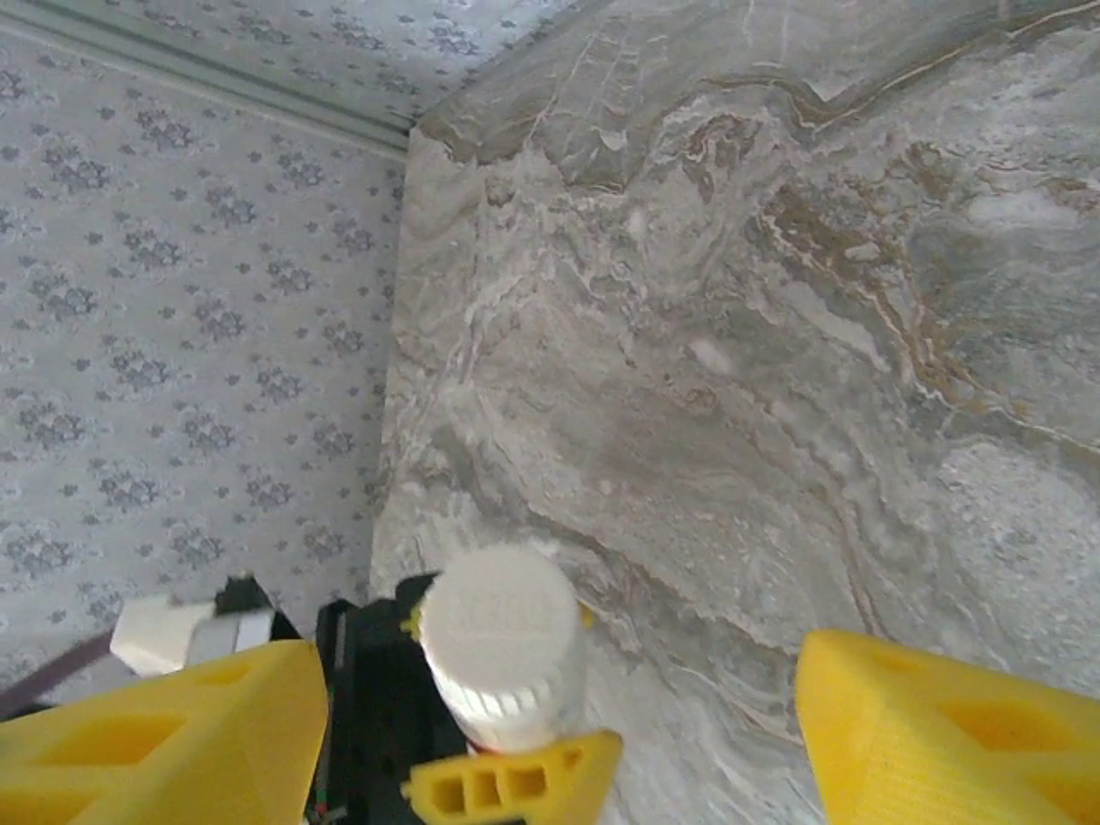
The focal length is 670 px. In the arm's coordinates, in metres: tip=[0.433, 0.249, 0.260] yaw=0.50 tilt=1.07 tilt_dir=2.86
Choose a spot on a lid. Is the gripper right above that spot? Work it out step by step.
Lid: at (502, 628)
Going straight down, the gripper lands at: (1095, 593)
Offset right in the image: about -0.070 m
Offset up in the image: about -0.001 m
Image right, in the arm's axes = (cos(yaw), sin(yaw)) = (cos(0.50), sin(0.50)) = (0.878, 0.479)
Image up, in the arm's axes = (-sin(yaw), cos(yaw)) = (-0.479, 0.878)
Move = offset right * image right + offset up * image up = -0.070 * (0.878, 0.479) + (-0.001) * (-0.479, 0.878) = (-0.061, -0.034) m
Goal = tip + move = (0.433, 0.249) + (-0.061, -0.034) = (0.372, 0.215) m
Length of the move = sqrt((-0.061)^2 + (-0.034)^2) = 0.070 m
Lined up (within 0.02 m)? 0.070 >= 0.02, so no
